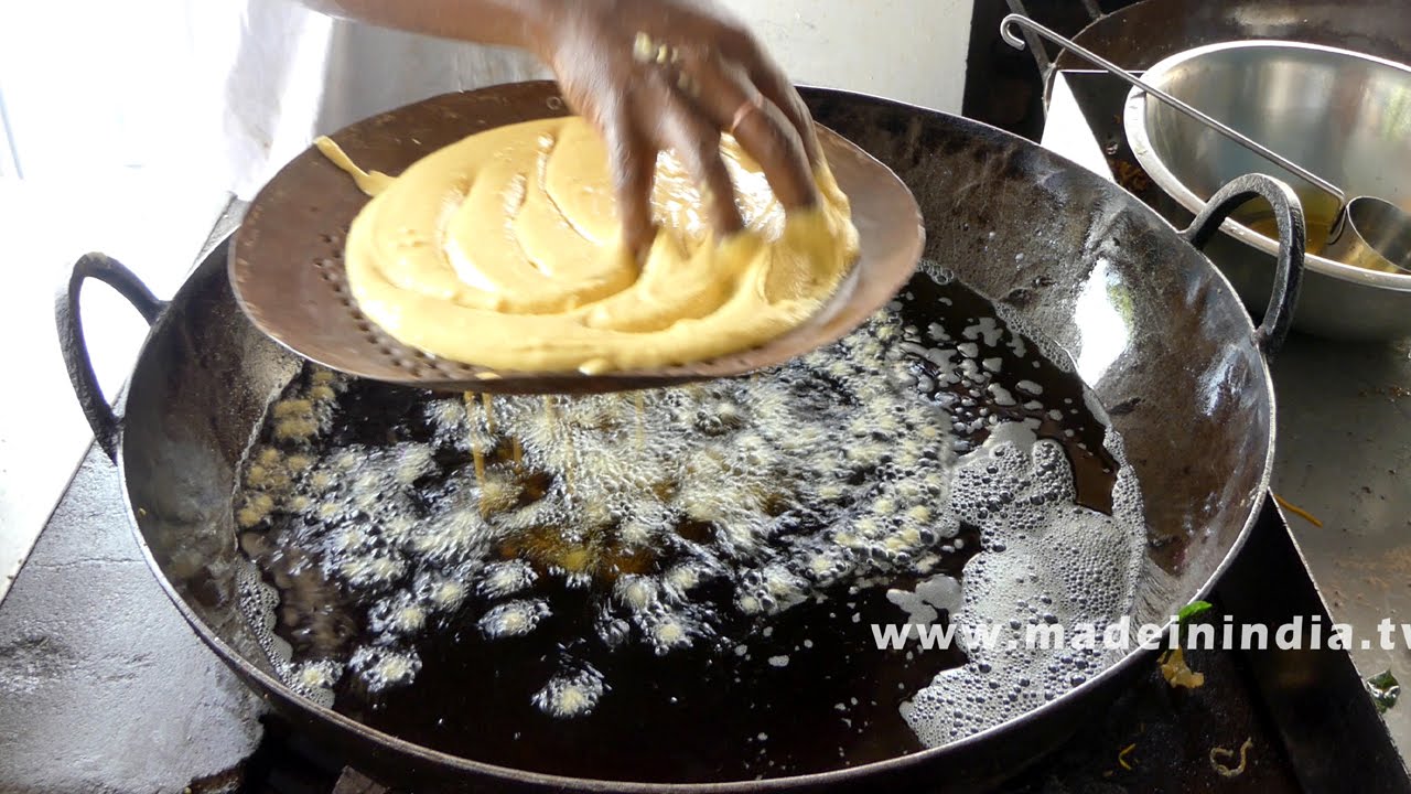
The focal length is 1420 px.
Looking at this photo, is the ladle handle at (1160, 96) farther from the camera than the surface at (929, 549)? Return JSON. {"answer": true}
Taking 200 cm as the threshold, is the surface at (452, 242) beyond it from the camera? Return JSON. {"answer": false}
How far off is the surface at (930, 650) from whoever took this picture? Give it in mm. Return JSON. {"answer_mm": 659}
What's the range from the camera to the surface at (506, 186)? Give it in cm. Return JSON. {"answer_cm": 69}
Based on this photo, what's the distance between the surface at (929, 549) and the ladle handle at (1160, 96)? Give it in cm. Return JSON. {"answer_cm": 33}
